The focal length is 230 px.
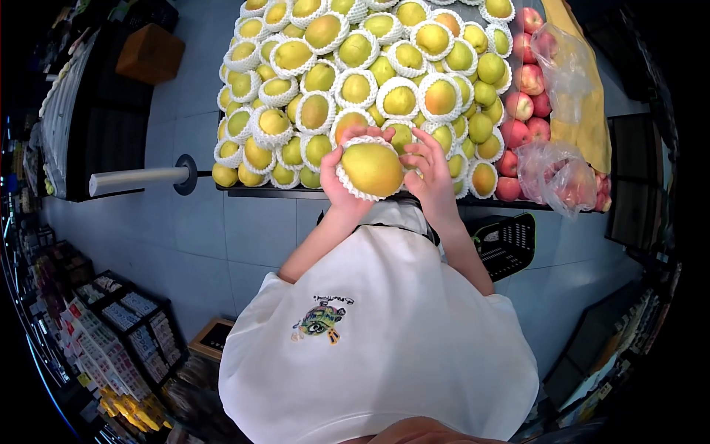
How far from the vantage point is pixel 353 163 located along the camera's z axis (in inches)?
11.37

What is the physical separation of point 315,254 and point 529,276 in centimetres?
152.5

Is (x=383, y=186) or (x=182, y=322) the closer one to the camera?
(x=383, y=186)

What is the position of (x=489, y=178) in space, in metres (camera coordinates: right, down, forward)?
(0.370, -0.077, 0.486)

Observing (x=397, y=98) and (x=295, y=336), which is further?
(x=397, y=98)

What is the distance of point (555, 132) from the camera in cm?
40.4

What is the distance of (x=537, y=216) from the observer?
101.3 cm

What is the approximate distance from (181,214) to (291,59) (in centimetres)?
177.9

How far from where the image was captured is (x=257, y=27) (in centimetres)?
39.2

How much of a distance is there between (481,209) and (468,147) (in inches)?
44.54

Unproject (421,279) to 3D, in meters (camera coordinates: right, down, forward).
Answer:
(0.117, 0.106, 0.317)

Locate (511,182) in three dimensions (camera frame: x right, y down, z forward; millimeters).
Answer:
(439, -69, 471)

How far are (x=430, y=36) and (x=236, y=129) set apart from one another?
0.45 m

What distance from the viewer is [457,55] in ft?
1.13

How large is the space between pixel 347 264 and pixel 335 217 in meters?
0.08

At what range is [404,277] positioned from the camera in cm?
31.9

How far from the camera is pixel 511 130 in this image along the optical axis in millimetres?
433

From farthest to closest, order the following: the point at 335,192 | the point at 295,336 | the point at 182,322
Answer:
the point at 182,322, the point at 335,192, the point at 295,336

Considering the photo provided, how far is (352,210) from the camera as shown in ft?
1.16

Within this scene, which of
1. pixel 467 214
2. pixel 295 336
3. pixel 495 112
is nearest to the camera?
pixel 295 336

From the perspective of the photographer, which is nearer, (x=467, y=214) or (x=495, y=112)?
(x=495, y=112)

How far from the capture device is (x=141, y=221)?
1616mm

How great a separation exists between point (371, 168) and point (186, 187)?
0.53 m
